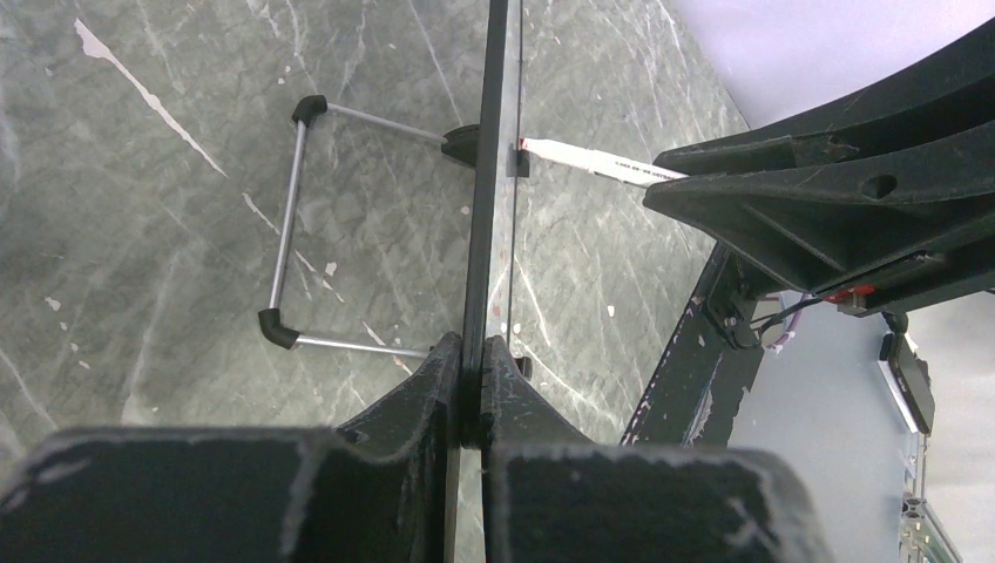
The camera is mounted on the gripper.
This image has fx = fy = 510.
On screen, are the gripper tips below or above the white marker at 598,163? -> below
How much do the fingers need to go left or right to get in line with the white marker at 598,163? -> right by 4.7 cm
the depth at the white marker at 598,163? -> 20.6 cm
